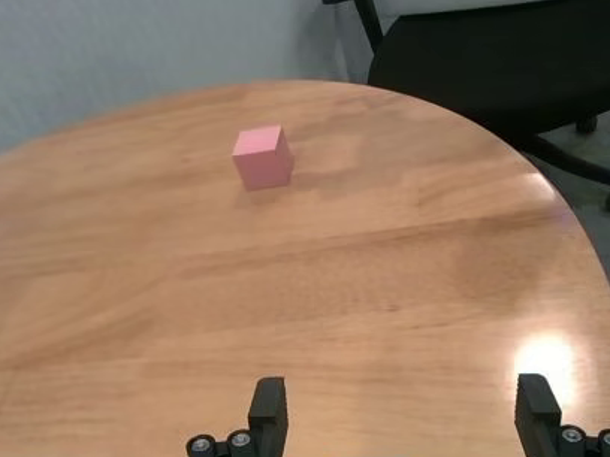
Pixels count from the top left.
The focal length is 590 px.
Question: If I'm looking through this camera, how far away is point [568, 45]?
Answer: 108.7 cm

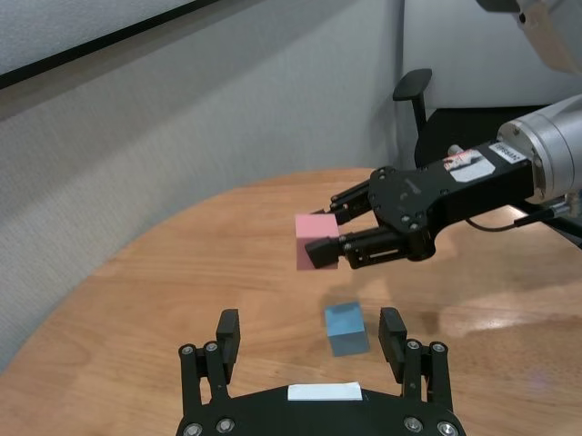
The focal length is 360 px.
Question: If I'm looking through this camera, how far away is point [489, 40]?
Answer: 107.6 cm

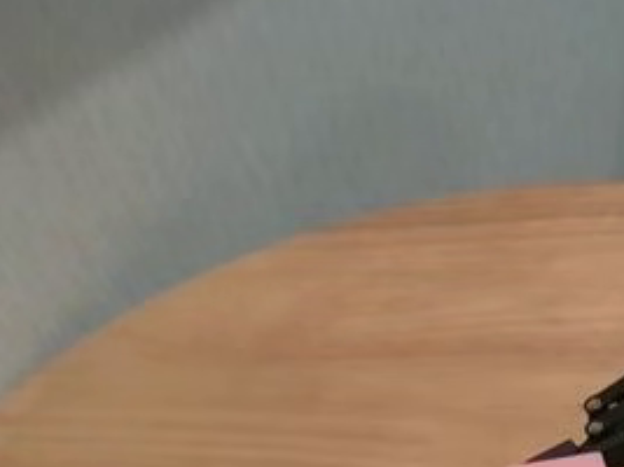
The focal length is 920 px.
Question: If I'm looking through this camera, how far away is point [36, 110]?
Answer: 53.6 cm

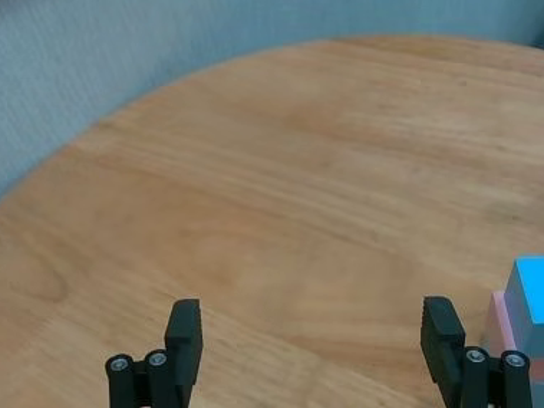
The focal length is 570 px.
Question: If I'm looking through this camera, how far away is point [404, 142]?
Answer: 40.4 cm

